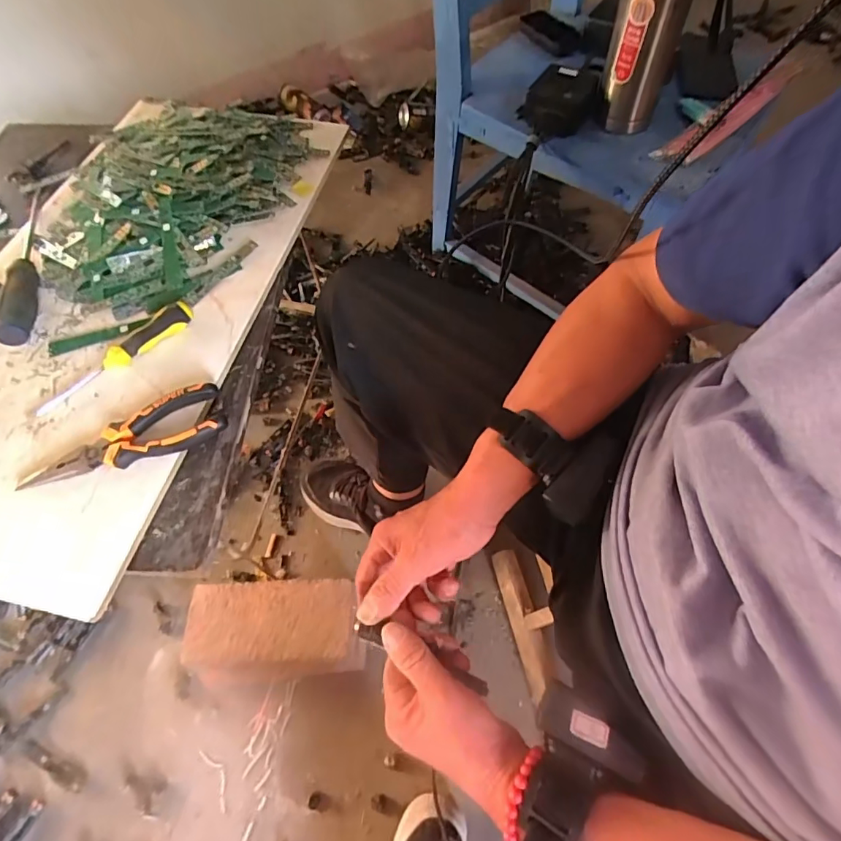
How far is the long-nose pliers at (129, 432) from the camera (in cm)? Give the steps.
Edges: (17, 489), (219, 388)
Physical span across the line of sight ≈ 18.5 cm
Apparent span = √((219 - 17)² + (489 - 388)²) = 226 px
Focal length ≈ 490 px
Distance = focal length × physical span / apparent span = 490 × 18.5 / 226 = 40.1 cm
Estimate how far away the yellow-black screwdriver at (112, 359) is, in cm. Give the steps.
Edges: (36, 410), (192, 308)
Physical span across the line of sight ≈ 16.9 cm
Apparent span = √((192 - 36)² + (410 - 308)²) = 186 px
Distance = focal length × physical span / apparent span = 490 × 16.9 / 186 = 44.5 cm
